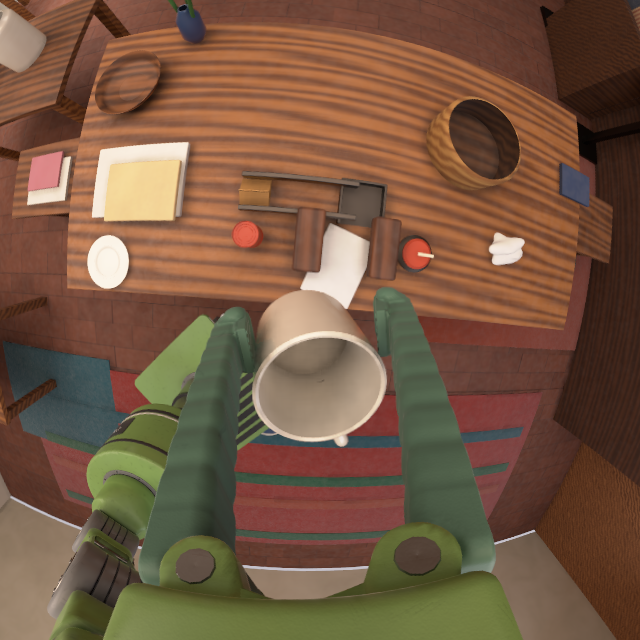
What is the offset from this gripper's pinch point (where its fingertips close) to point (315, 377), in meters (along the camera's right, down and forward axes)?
(0.001, 0.050, 0.053)

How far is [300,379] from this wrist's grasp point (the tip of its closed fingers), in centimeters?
7.3

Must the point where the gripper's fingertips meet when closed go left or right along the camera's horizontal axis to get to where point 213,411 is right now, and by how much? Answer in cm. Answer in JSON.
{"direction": "left", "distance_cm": 3.6}

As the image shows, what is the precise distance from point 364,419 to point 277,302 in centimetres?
11.5

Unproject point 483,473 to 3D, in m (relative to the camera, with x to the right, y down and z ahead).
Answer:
(1.387, 1.303, 2.197)

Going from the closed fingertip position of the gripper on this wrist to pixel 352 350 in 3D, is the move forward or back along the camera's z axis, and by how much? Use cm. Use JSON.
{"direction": "forward", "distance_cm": 3.7}

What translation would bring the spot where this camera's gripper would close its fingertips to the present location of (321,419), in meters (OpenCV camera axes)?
(0.006, 0.074, 0.002)

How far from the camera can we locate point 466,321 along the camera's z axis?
1.865 metres

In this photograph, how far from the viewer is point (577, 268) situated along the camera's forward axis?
186.1cm

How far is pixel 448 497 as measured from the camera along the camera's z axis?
62 millimetres

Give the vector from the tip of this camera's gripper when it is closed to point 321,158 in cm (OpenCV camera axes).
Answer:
(1.0, -49.5, 63.7)

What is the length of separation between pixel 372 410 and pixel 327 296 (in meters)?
0.099

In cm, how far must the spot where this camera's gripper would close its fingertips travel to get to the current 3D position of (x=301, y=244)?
64.2

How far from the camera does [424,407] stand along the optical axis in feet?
0.325

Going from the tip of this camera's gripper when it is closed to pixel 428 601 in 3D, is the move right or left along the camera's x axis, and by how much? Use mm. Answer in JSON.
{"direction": "right", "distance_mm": 21}

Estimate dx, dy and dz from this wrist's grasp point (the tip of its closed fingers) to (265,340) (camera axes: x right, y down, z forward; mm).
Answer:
(-32, 10, -25)

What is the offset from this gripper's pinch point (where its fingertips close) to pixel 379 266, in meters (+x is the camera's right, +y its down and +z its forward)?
(0.173, -0.155, 0.636)

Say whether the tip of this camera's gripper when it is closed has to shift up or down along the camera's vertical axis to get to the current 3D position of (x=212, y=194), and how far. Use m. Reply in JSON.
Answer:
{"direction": "up", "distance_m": 0.386}

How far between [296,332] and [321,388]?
9.9 cm

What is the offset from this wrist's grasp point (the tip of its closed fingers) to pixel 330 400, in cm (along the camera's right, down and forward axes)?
(1.4, 6.3, 2.0)
